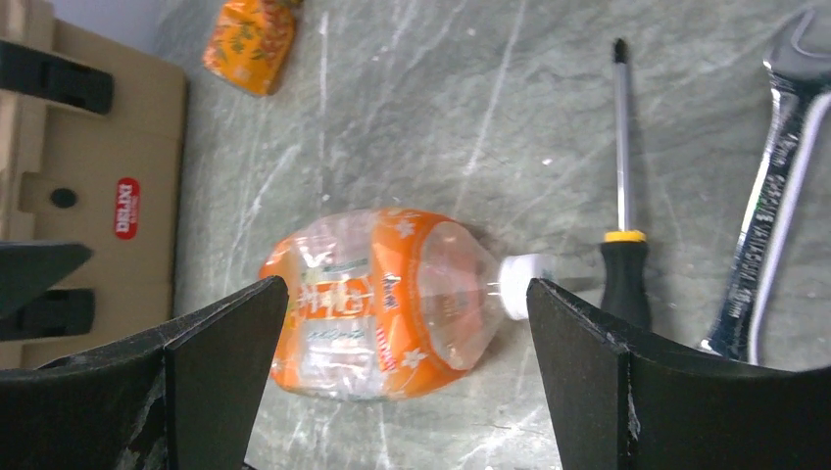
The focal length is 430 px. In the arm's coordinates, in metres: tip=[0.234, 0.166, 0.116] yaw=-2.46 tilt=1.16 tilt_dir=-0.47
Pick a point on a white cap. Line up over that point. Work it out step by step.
White cap: at (526, 266)
Where the gripper would land: (506, 286)
Gap right in the image: about 0.010 m
Gap up in the image: about 0.009 m
Image right, in the arm's axes = (cos(yaw), sin(yaw)) = (cos(-2.46), sin(-2.46)) = (-0.777, -0.630)
Image up, in the arm's axes = (-sin(yaw), cos(yaw)) = (0.630, -0.777)
Move = gap right * image right + gap up * image up = 0.010 * (-0.777, -0.630) + 0.009 * (0.630, -0.777) = (-0.002, -0.013) m
Target = tip + move = (0.234, 0.166) + (-0.002, -0.013) = (0.232, 0.153) m
Distance to move = sqrt((-0.002)^2 + (-0.013)^2) = 0.013 m
Lined up before the move (within 0.02 m)? 0.013 < 0.02, so yes
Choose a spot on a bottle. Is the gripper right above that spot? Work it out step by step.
Bottle: at (405, 296)
Where the gripper would land: (506, 286)
Gap right in the image: about -0.041 m
Gap up in the image: about -0.005 m
Image right, in the arm's axes = (cos(yaw), sin(yaw)) = (cos(-2.46), sin(-2.46)) = (-0.777, -0.630)
Image up, in the arm's axes = (-sin(yaw), cos(yaw)) = (0.630, -0.777)
Move = gap right * image right + gap up * image up = -0.041 * (-0.777, -0.630) + (-0.005) * (0.630, -0.777) = (0.029, 0.030) m
Target = tip + move = (0.234, 0.166) + (0.029, 0.030) = (0.263, 0.196) m
Distance to move = sqrt(0.029^2 + 0.030^2) = 0.042 m
Lined up (within 0.02 m)? 0.042 >= 0.02, so no
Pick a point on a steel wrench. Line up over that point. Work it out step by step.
Steel wrench: at (798, 68)
Where the gripper would land: (506, 286)
Gap right in the image: about 0.109 m
Gap up in the image: about 0.085 m
Image right, in the arm's axes = (cos(yaw), sin(yaw)) = (cos(-2.46), sin(-2.46)) = (-0.777, -0.630)
Image up, in the arm's axes = (-sin(yaw), cos(yaw)) = (0.630, -0.777)
Move = gap right * image right + gap up * image up = 0.109 * (-0.777, -0.630) + 0.085 * (0.630, -0.777) = (-0.031, -0.135) m
Target = tip + move = (0.234, 0.166) + (-0.031, -0.135) = (0.203, 0.031) m
Distance to move = sqrt((-0.031)^2 + (-0.135)^2) = 0.139 m
Lined up before the move (within 0.02 m)? 0.139 >= 0.02, so no
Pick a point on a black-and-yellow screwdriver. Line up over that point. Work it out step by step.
Black-and-yellow screwdriver: at (624, 249)
Where the gripper would land: (506, 286)
Gap right in the image: about 0.044 m
Gap up in the image: about 0.017 m
Image right, in the arm's axes = (cos(yaw), sin(yaw)) = (cos(-2.46), sin(-2.46)) = (-0.777, -0.630)
Image up, in the arm's axes = (-sin(yaw), cos(yaw)) = (0.630, -0.777)
Move = gap right * image right + gap up * image up = 0.044 * (-0.777, -0.630) + 0.017 * (0.630, -0.777) = (-0.023, -0.041) m
Target = tip + move = (0.234, 0.166) + (-0.023, -0.041) = (0.211, 0.125) m
Distance to move = sqrt((-0.023)^2 + (-0.041)^2) = 0.047 m
Lined up before the move (within 0.02 m)? 0.047 >= 0.02, so no
